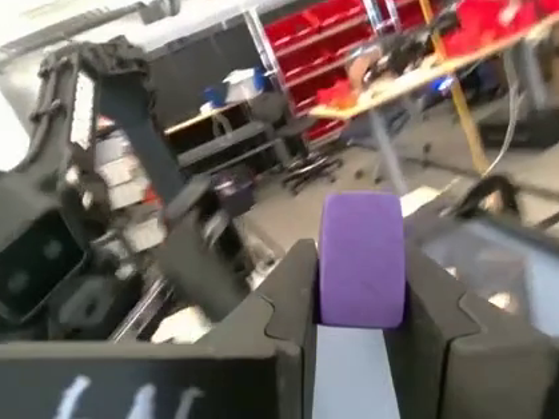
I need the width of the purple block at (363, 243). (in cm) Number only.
1.6
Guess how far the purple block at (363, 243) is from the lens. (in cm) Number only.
8.1
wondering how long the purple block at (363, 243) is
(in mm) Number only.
25
